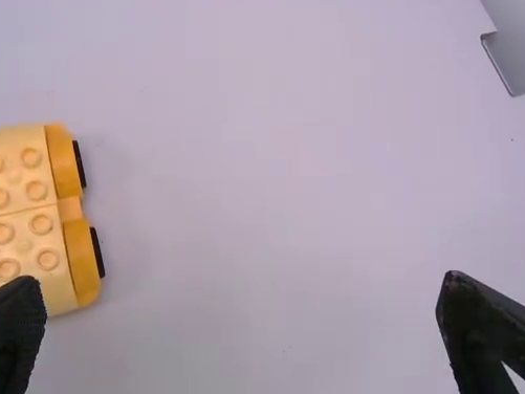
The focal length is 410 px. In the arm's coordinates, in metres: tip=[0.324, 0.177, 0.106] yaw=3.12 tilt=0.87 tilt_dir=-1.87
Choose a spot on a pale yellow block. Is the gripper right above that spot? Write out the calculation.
Pale yellow block: pixel (24, 242)
Going straight down, the gripper lands at: (159, 305)
Error right in the picture ~ -0.065 m
Error up in the picture ~ 0.025 m
Picture right, in the arm's axes = (cos(yaw), sin(yaw)) = (cos(3.12), sin(3.12)) = (-1.000, 0.022)
Picture up, in the arm's axes = (-sin(yaw), cos(yaw)) = (-0.022, -1.000)
Move = error right * picture right + error up * picture up = -0.065 * (-1.000, 0.022) + 0.025 * (-0.022, -1.000) = (0.064, -0.026) m
Goal = tip + move = (0.324, 0.177) + (0.064, -0.026) = (0.388, 0.151) m
Distance to move = sqrt(0.064**2 + (-0.026)**2) = 0.069 m
Lined up (within 0.02 m)? 0.069 >= 0.02, so no
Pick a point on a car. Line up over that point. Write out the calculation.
Car: pixel (16, 181)
Going straight down, the gripper lands at: (159, 305)
Error right in the picture ~ -0.072 m
Error up in the picture ~ 0.051 m
Picture right, in the arm's axes = (cos(yaw), sin(yaw)) = (cos(3.12), sin(3.12)) = (-1.000, 0.022)
Picture up, in the arm's axes = (-sin(yaw), cos(yaw)) = (-0.022, -1.000)
Move = error right * picture right + error up * picture up = -0.072 * (-1.000, 0.022) + 0.051 * (-0.022, -1.000) = (0.071, -0.053) m
Goal = tip + move = (0.324, 0.177) + (0.071, -0.053) = (0.395, 0.124) m
Distance to move = sqrt(0.071**2 + (-0.053)**2) = 0.089 m
Lined up before the move (within 0.02 m)? 0.089 >= 0.02, so no
